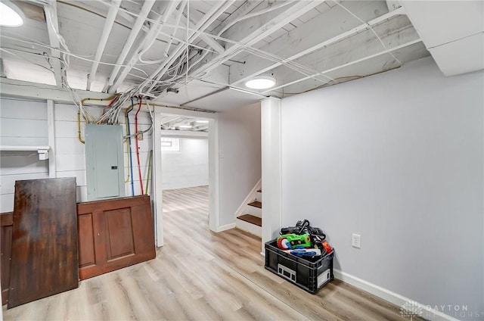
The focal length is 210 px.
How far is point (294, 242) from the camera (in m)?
2.258
